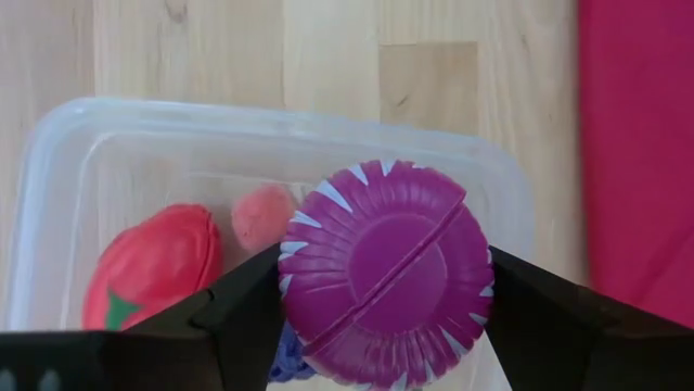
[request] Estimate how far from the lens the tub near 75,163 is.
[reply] 5.0 in.
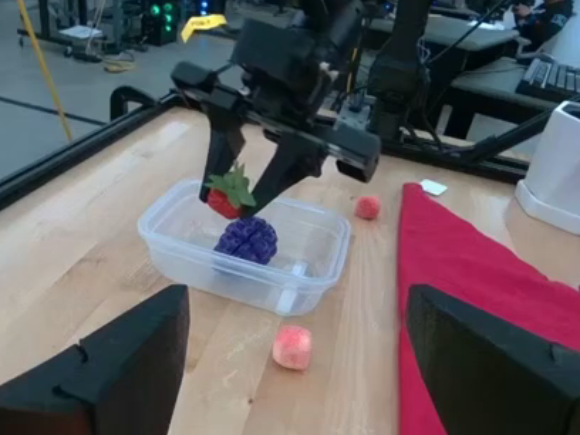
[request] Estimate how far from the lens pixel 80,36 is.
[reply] 149.8 in.
